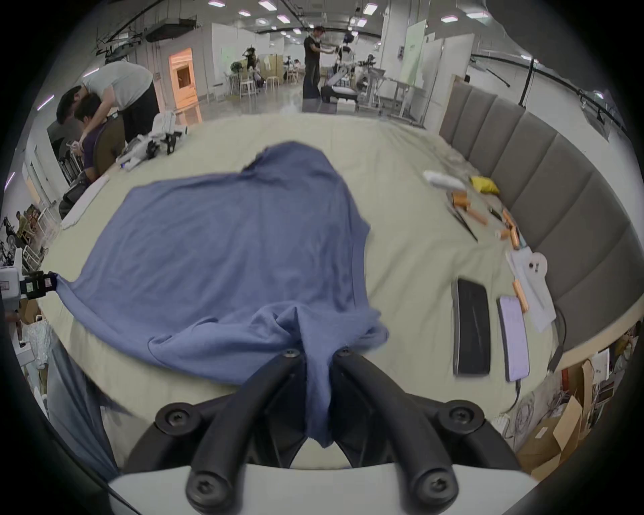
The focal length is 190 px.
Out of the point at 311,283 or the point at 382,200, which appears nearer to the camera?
the point at 311,283

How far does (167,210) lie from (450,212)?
65.8 cm

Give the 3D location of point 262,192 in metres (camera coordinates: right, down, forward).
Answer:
(-0.124, -0.136, 0.369)

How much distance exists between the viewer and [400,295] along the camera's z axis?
0.260 metres

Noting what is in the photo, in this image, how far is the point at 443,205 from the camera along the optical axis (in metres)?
0.394

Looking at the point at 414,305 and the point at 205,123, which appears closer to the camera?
the point at 414,305

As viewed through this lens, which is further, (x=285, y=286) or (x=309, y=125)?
(x=309, y=125)

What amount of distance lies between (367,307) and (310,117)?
85.1 centimetres

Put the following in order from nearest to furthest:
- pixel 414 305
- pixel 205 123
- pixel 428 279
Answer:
pixel 414 305 < pixel 428 279 < pixel 205 123

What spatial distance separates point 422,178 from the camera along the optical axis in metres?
0.449

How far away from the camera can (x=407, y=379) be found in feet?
0.648

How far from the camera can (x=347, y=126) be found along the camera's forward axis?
2.156ft

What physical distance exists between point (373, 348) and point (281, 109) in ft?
12.027

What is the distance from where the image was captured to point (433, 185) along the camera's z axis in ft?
1.434

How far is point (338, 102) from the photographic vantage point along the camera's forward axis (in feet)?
8.088

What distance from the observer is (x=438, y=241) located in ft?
1.063

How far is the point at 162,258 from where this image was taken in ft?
0.859

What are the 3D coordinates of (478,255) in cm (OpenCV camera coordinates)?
(33.0, -0.6, 31.5)

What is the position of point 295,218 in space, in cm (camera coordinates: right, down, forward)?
(-4.8, -7.0, 33.0)

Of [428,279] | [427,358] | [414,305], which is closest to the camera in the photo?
[427,358]

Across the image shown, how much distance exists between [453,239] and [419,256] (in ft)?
0.370

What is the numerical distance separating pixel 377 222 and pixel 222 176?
1.193 feet

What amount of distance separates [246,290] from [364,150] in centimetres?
52.1
